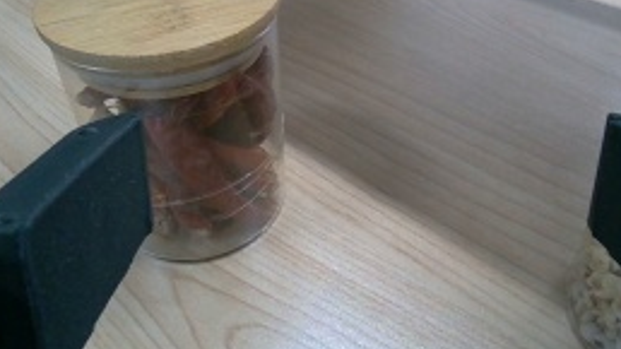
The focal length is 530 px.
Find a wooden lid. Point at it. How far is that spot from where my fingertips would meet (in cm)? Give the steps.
Where the fingertips would meet: at (365, 138), depth ~ 11.2 cm
Wooden lid: at (160, 8), depth ~ 14.0 cm
Ahead = object depth - fingertip depth = 14.0 - 11.2 = 2.8 cm
Right of the fingertips ~ -5.3 cm
Down from the fingertips ~ -3.3 cm
Distance = sqrt(ahead**2 + right**2 + down**2) = sqrt(2.8**2 + (-5.3)**2 + (-3.3)**2) = 6.8 cm
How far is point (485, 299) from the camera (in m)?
0.167
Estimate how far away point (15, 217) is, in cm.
6.1
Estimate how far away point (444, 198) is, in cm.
20.1
